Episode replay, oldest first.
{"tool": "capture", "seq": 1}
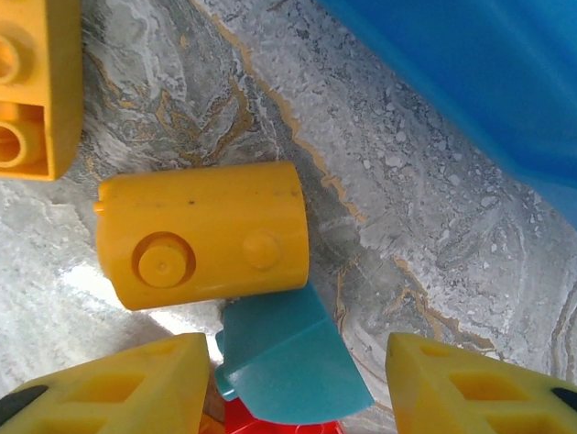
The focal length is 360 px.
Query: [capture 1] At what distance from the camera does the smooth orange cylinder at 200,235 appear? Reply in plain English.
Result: It's 3.1 inches away.
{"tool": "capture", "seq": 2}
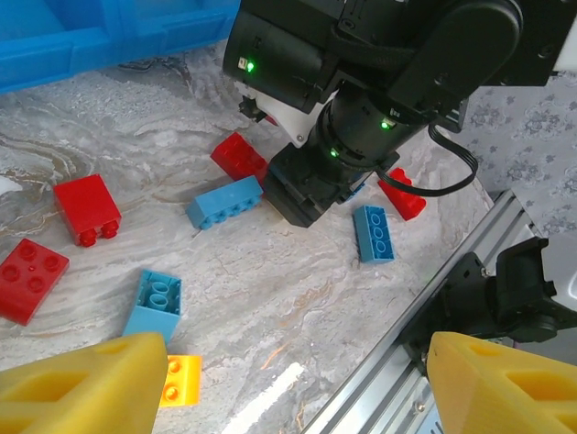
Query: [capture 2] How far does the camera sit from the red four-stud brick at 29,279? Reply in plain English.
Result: About 9.2 inches from the camera.
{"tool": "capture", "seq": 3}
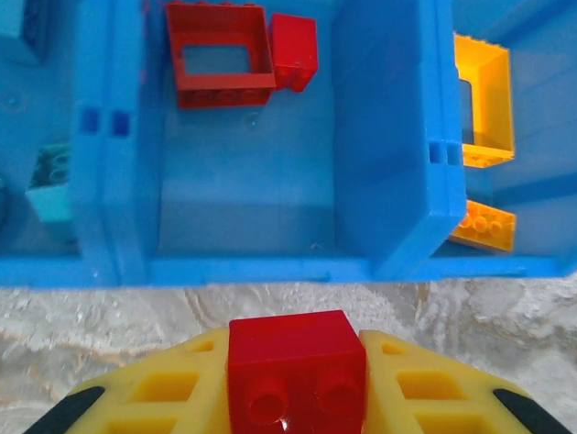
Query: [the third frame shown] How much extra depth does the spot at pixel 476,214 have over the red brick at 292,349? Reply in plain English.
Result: About 8.2 inches.
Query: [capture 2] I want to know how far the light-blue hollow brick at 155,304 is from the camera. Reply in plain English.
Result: The camera is 10.0 inches from the light-blue hollow brick at 155,304.
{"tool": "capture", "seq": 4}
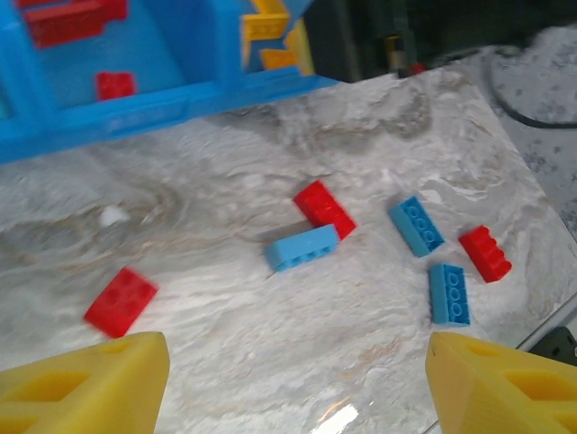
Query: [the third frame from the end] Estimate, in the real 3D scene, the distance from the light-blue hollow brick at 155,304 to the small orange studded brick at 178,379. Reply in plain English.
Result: They're about 2.1 inches apart.
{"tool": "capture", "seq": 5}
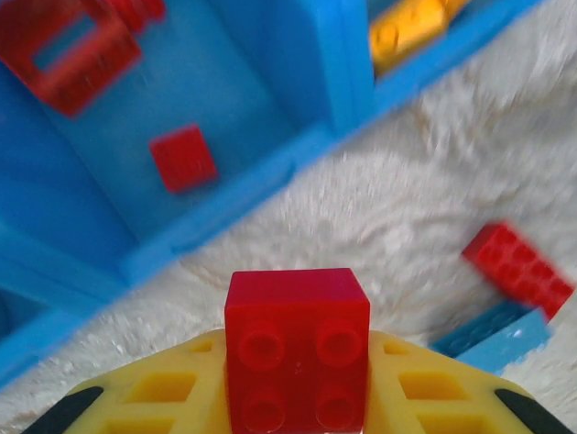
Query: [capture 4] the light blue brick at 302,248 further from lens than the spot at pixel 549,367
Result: Yes
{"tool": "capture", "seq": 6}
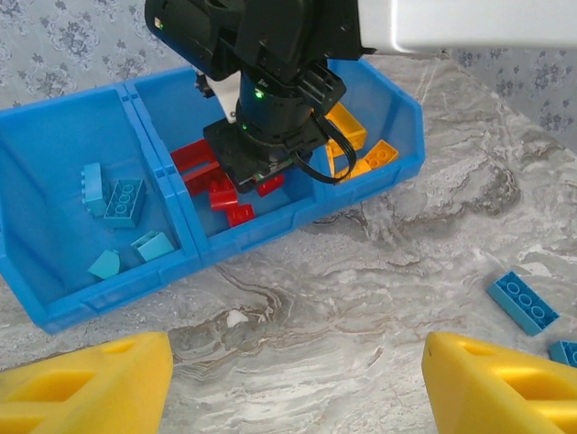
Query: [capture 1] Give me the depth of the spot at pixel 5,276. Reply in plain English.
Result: 4.0 inches or so.
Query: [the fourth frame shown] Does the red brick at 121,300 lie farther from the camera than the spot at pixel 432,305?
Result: No
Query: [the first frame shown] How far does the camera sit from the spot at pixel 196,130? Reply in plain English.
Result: About 3.9 inches.
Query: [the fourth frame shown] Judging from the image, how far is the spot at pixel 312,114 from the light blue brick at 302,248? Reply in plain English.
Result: I get 7.3 inches.
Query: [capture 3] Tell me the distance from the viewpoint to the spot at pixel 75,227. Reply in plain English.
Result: 5.5 inches, roughly.
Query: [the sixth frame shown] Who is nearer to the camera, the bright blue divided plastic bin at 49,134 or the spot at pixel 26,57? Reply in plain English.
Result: Looks like the bright blue divided plastic bin at 49,134.
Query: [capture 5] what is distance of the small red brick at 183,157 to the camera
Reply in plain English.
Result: Roughly 8.4 inches.
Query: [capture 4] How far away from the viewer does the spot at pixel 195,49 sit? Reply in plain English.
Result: The camera is 12.8 inches from the spot at pixel 195,49.
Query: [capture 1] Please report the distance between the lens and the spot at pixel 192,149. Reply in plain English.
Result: It's roughly 3.9 inches from the lens.
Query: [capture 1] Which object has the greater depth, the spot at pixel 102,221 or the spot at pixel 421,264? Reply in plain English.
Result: The spot at pixel 421,264, by depth.
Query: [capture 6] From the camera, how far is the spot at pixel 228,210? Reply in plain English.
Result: The camera is 17.1 inches from the spot at pixel 228,210.
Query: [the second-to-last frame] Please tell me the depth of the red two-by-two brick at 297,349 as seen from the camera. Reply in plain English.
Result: The depth is 3.0 inches.
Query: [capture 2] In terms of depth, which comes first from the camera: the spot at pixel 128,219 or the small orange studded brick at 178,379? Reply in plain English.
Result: The small orange studded brick at 178,379, by the look of it.
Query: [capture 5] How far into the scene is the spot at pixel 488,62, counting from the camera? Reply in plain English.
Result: The spot at pixel 488,62 sits about 10.0 inches away.
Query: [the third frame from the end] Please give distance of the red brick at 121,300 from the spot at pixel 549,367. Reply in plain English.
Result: Best guess: 10.4 inches.
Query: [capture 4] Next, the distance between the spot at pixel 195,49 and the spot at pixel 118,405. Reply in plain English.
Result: The distance is about 12.6 inches.
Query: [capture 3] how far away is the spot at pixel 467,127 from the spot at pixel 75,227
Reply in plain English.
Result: Roughly 12.3 inches.
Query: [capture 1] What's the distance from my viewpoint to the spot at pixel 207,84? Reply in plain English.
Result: It's roughly 3.8 inches from the lens.
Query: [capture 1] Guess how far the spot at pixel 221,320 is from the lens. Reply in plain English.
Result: About 4.6 inches from the camera.
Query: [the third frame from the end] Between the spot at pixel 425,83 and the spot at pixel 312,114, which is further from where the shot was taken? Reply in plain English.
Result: That would be the spot at pixel 425,83.
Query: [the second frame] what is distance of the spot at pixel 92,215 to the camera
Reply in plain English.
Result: Roughly 10.0 inches.
